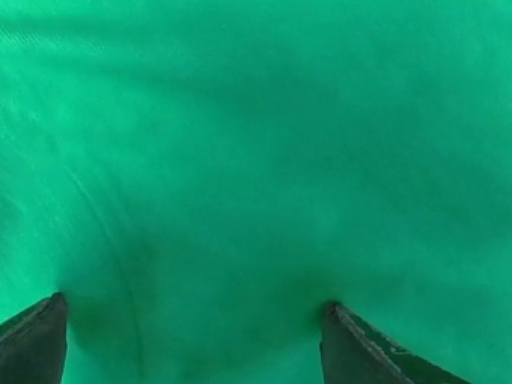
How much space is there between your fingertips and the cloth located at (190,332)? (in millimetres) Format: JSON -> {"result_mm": 8}
